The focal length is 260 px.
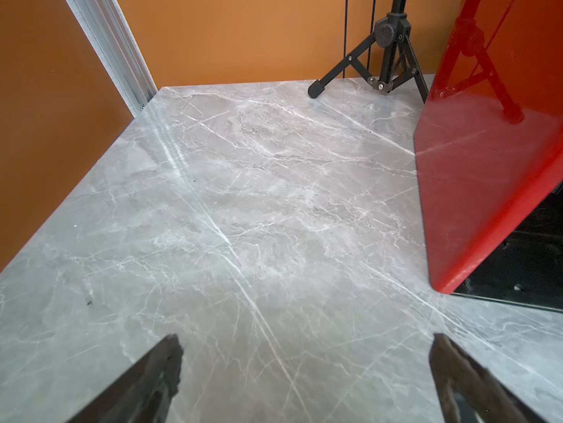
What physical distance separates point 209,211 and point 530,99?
0.234 m

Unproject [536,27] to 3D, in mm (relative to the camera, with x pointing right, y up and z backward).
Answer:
(106, 72, -94)

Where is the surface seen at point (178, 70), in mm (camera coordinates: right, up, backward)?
(-166, 217, -435)

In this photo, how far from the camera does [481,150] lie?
12.6 centimetres

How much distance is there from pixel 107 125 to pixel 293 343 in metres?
0.395

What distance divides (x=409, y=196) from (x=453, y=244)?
0.273 ft

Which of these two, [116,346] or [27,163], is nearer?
[116,346]

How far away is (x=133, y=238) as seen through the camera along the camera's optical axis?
9.55 inches

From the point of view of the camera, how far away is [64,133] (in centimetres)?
33.4

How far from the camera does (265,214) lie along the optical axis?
0.779 feet

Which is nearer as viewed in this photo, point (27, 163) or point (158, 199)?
point (158, 199)

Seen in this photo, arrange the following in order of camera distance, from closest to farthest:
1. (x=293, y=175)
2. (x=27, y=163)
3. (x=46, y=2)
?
(x=293, y=175)
(x=27, y=163)
(x=46, y=2)

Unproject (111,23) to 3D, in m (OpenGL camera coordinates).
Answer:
(-0.236, 0.249, -0.381)

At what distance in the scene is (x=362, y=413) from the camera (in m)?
0.138

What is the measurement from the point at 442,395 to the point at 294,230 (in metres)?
0.148

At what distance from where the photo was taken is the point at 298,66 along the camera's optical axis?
0.401 metres

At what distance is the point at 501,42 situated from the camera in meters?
0.118

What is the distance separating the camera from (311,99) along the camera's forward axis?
0.359m

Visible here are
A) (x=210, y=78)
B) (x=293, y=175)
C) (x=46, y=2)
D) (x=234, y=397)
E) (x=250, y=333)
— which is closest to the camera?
(x=234, y=397)

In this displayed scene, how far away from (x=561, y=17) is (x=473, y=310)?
0.150 meters

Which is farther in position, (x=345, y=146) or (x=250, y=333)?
(x=345, y=146)

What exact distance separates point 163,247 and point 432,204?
222mm

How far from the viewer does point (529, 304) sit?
15.2cm
